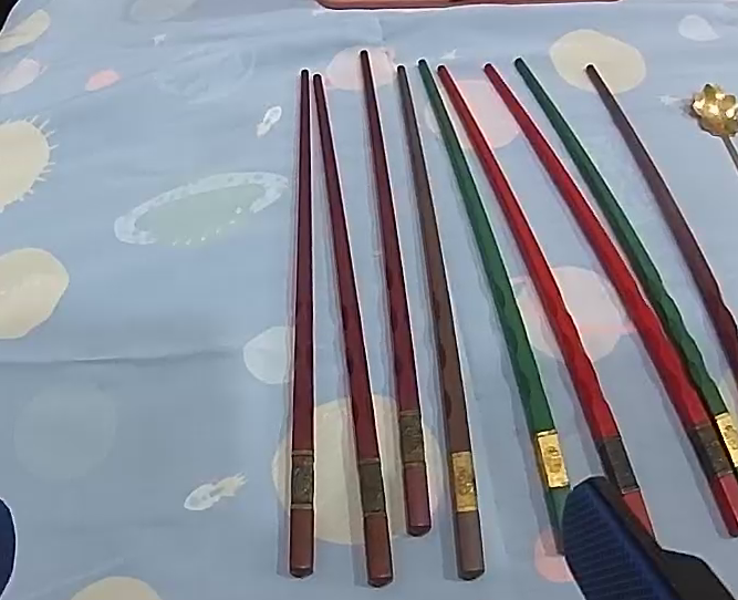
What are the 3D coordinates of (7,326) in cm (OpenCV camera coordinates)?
(-14.8, 1.1, 25.2)

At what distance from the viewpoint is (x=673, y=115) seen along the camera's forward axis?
0.300 meters

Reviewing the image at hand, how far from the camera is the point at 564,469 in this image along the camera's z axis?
205 mm

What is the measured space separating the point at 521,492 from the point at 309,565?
7.0cm

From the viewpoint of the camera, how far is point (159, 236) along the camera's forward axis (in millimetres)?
274

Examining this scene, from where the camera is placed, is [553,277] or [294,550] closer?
[294,550]

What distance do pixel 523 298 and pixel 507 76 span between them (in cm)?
13.1

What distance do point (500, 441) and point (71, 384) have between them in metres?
0.155

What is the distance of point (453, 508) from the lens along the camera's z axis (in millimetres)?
205

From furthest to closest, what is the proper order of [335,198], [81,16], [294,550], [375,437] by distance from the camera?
[81,16] > [335,198] > [375,437] > [294,550]

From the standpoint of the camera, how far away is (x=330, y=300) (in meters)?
0.252

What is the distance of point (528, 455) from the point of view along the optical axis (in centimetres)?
21.3

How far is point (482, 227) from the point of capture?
26.4 cm

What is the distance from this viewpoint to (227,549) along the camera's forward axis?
0.199 metres

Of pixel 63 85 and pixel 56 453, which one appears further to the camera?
pixel 63 85

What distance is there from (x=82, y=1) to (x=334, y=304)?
0.312 metres

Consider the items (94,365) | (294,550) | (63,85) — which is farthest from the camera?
(63,85)

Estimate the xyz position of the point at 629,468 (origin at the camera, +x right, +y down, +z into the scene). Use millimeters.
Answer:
(85, 54, 203)

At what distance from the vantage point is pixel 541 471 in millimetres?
207

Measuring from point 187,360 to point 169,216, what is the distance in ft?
0.239

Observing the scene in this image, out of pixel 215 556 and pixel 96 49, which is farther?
pixel 96 49

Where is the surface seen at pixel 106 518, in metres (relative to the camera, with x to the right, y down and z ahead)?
(-0.085, 0.073, 0.205)

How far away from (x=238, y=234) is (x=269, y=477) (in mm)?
105
